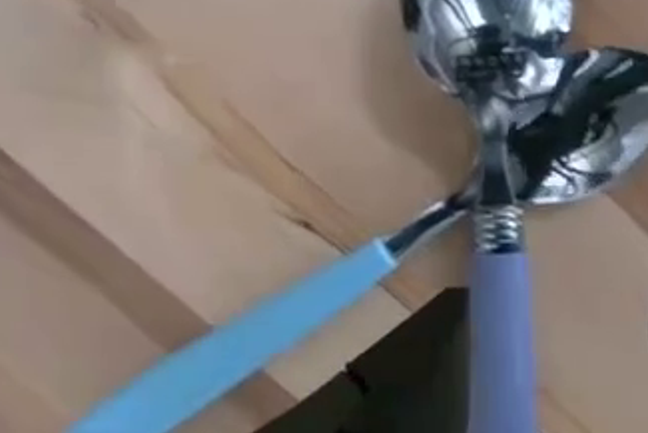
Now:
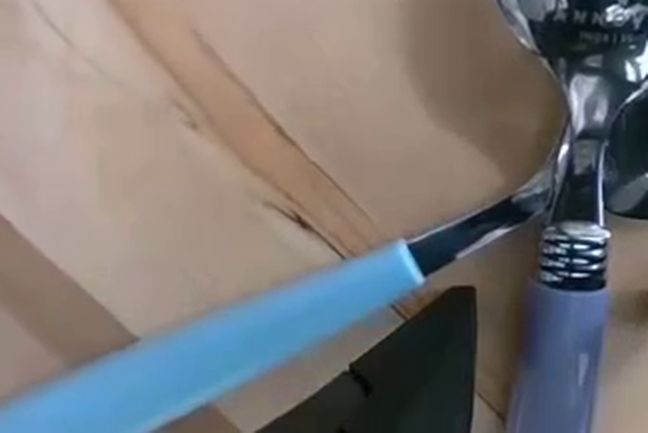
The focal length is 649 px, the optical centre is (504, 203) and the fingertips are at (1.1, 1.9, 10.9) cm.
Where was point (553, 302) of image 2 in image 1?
[490, 264]
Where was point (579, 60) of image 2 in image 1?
[483, 90]
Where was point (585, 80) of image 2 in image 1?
[489, 105]
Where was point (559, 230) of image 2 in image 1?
[485, 211]
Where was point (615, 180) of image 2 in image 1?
[519, 172]
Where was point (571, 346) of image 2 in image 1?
[508, 299]
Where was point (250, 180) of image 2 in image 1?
[270, 200]
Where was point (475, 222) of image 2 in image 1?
[428, 216]
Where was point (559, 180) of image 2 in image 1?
[481, 178]
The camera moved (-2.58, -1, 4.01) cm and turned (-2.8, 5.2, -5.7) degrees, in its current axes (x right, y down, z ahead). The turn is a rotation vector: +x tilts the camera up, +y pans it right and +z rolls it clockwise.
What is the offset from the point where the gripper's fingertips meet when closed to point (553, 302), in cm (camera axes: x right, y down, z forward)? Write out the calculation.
In image 1: (490, 264)
Lens distortion: small
Corrected for the turn = (490, 264) rotated by (2.8, -5.2, 5.7) degrees = (427, 228)
Disparity in x = 427 - 553 = -126 px
Pixels from centre = 427 - 504 = -77 px
Depth = (focal length * move right - pixels from centre * move ahead) / disparity = (649 * (-2.58) - (-77) * 4.01) / (-126) = (-1674.42 - (-308.77)) / (-126) = -1365.65 / (-126) = 10.8 cm
Right of the camera = (x - centre x) * depth / focal length = (553 - 504) * 10.8 / 649 = 0.8 cm
Down from the camera = (y - centre y) * depth / focal length = (302 - 203) * 10.8 / 649 = 1.6 cm
From the fingertips = (right, down, depth) - fingertips = (0.8, 1.6, 10.8) - (1.1, 1.9, 10.9) = (-0.3, -0.3, -0.1) cm
Between the fingers? yes
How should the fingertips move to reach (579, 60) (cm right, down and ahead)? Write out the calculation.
In image 1: (483, 90)
Lens distortion: small
Corrected for the turn = (483, 90) rotated by (2.8, -5.2, 5.7) degrees = (436, 52)
Disparity in x = 436 - 579 = -143 px
Pixels from centre = 436 - 504 = -68 px
Depth = (focal length * move right - pixels from centre * move ahead) / disparity = (649 * (-2.58) - (-68) * 4.01) / (-143) = (-1674.42 - (-272.68)) / (-143) = -1401.74 / (-143) = 9.8 cm
Right of the camera = (x - centre x) * depth / focal length = (579 - 504) * 9.8 / 649 = 1.1 cm
Down from the camera = (y - centre y) * depth / focal length = (60 - 203) * 9.8 / 649 = -2.2 cm
From the fingertips = (right, down, depth) - fingertips = (1.1, -2.2, 9.8) - (1.1, 1.9, 10.9) = (0.0, -4.1, -1.1) cm
Between the fingers? no
